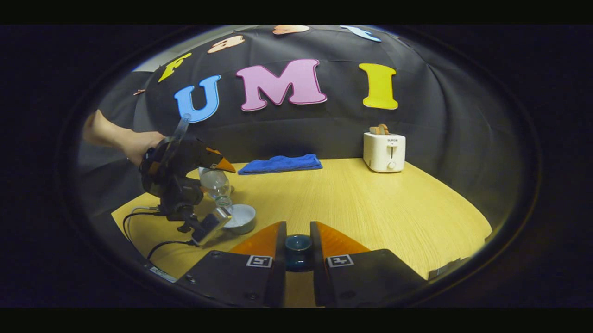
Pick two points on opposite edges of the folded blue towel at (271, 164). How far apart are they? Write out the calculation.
Real size ≈ 36.1 cm
Opposite edges: (243, 167), (319, 161)
Size in the image = √((319 - 243)² + (167 - 161)²) = 76 px
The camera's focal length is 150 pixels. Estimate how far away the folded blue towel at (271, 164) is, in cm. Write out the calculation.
Depth = focal length · real size / size in the image = 150 · 36.1 / 76 = 71.2 cm
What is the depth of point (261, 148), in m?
0.718
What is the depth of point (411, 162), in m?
0.614
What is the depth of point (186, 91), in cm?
55.8
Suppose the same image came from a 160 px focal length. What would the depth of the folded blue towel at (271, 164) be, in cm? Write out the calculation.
Depth = focal length · real size / size in the image = 160 · 36.1 / 76 = 76.0 cm
